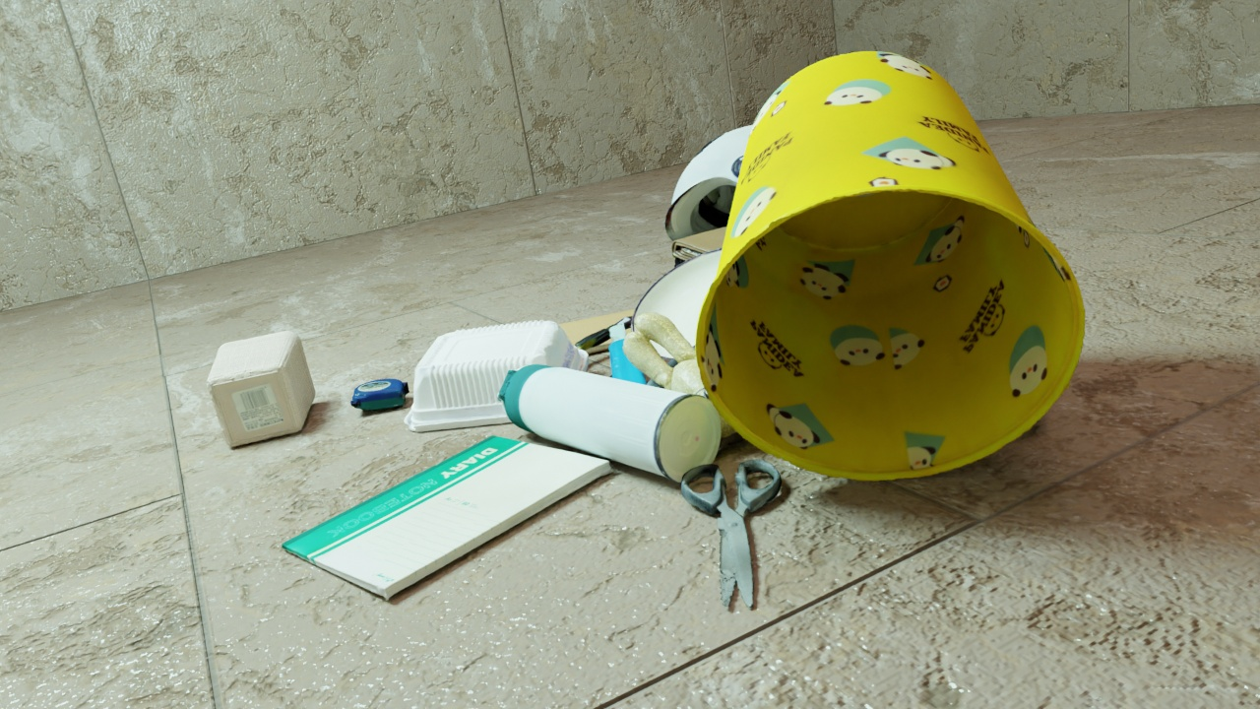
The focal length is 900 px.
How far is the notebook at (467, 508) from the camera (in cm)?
69.2
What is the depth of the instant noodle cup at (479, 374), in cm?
91.6
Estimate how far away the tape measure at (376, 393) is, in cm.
97.9
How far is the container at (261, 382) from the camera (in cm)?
96.7
